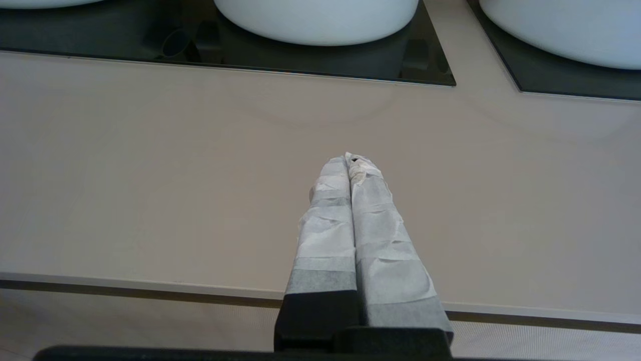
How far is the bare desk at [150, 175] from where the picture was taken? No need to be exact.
28 cm from the camera.
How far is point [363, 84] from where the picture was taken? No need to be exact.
39 cm from the camera.
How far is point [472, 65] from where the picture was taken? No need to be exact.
43 cm from the camera.
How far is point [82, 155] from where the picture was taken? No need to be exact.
29 cm from the camera.
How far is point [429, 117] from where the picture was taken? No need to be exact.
35 cm from the camera.
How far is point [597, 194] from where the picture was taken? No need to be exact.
30 cm from the camera.
